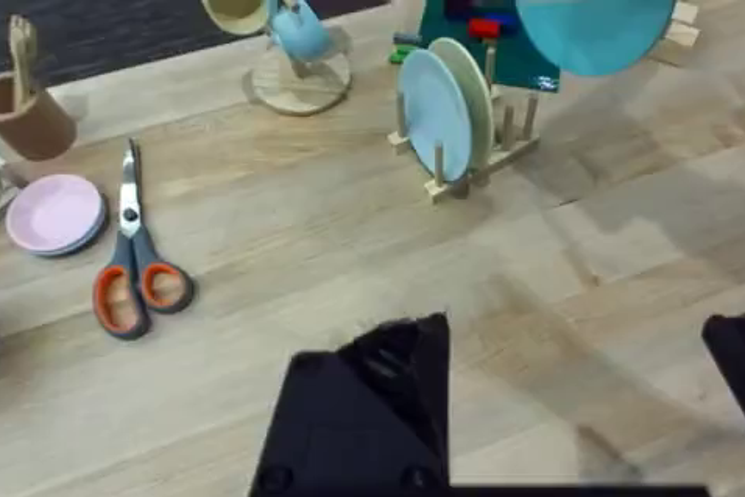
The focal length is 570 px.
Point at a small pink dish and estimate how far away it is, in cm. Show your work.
Position in the image: (58, 211)
Edges: (5, 215), (106, 215)
Size in pixels = 106 - 5 = 101 px
Real size ~ 8.7 cm
Distance = focal length * real size / size in pixels = 570 * 8.7 / 101 = 49.1 cm
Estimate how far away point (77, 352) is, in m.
0.469
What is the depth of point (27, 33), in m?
0.486
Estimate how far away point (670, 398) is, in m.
0.466
